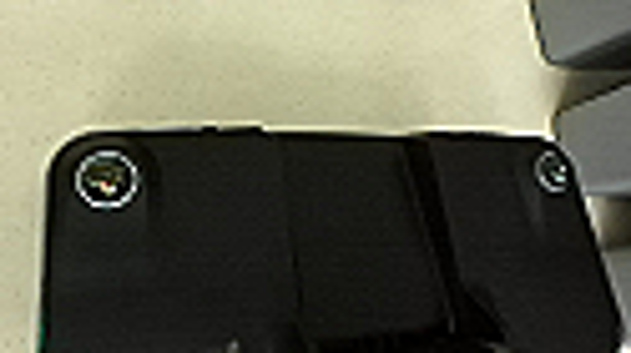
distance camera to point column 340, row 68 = 0.883 metres
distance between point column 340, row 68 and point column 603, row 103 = 0.546 metres
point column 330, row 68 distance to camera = 0.875 metres
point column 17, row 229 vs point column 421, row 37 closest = point column 17, row 229
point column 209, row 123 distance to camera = 0.766 metres
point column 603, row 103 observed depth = 0.950 metres
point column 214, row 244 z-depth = 0.444 metres
